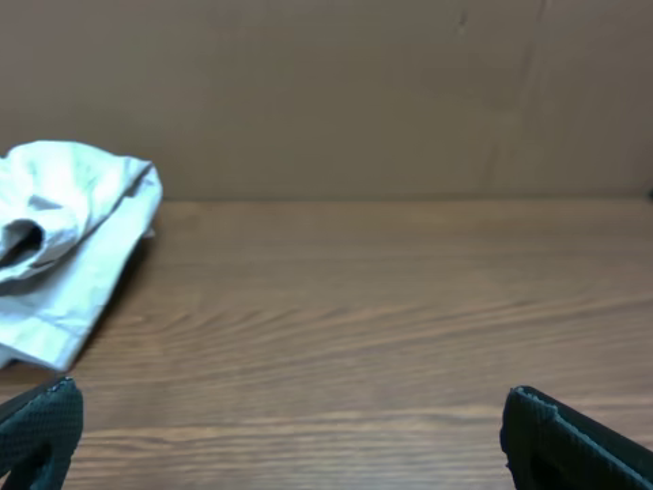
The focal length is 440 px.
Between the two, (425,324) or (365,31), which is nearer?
(425,324)

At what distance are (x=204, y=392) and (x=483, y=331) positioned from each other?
0.247 metres

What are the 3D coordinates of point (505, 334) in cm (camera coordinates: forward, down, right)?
(40.3, 7.9, 15.8)

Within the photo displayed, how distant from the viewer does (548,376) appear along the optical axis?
0.361 metres

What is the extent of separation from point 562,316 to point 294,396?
0.276 metres

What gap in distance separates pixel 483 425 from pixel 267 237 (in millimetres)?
313

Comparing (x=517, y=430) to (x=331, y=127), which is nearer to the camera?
(x=517, y=430)

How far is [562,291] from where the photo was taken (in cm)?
47.2

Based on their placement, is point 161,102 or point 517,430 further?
point 161,102

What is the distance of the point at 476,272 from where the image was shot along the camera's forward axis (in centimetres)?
49.2

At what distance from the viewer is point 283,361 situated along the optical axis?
352 mm

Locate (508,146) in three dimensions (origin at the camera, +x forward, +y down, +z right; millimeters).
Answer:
(645, -140, 256)

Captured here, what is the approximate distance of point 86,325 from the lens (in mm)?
324

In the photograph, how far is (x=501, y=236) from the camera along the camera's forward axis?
0.578m

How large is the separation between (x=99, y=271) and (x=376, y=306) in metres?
0.246

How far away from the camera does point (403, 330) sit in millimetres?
397

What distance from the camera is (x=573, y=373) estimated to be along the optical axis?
367mm

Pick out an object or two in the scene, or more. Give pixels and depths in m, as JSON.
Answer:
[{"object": "plain brown wall", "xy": [335, 95], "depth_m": 0.561}]
